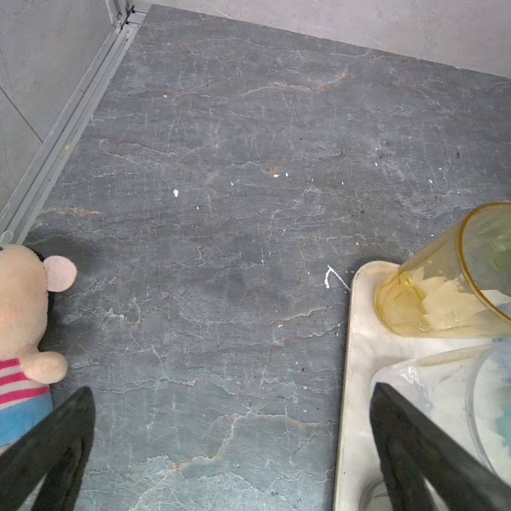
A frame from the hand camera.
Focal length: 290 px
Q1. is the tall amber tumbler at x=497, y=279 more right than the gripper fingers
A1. yes

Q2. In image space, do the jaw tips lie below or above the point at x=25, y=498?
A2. In the image, the jaw tips are above the point at x=25, y=498.

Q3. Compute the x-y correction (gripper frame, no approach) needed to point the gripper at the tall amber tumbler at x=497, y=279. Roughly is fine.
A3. Move 0.21 m to the right and 0.04 m down.

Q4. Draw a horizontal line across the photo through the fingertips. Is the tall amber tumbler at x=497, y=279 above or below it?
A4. In the photo, the tall amber tumbler at x=497, y=279 is above the fingertips.

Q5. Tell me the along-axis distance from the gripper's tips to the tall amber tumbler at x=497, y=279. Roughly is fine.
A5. 0.13 m from the fingertips.

